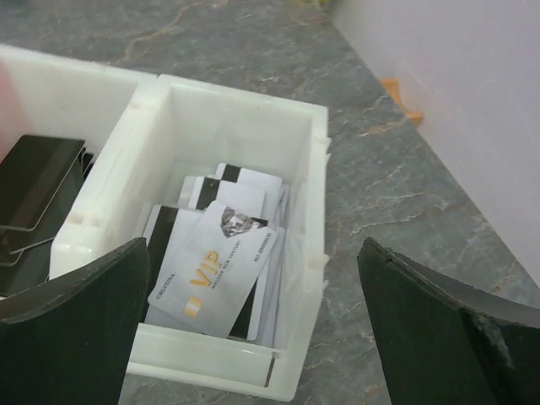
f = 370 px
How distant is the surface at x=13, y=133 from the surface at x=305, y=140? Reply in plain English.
Close to 22.3 cm.
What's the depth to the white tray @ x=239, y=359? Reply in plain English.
Around 18.5 cm.
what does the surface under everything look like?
it's a grey, marble-look surface with lighter and brownish veins.
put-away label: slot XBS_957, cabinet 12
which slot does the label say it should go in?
it should go in slot XBS_957.
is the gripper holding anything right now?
no, nothing
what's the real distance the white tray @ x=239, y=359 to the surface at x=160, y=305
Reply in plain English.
Around 6.3 cm, point to point.
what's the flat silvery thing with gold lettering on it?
it's a vip card, lying on top of a pile of other cards.
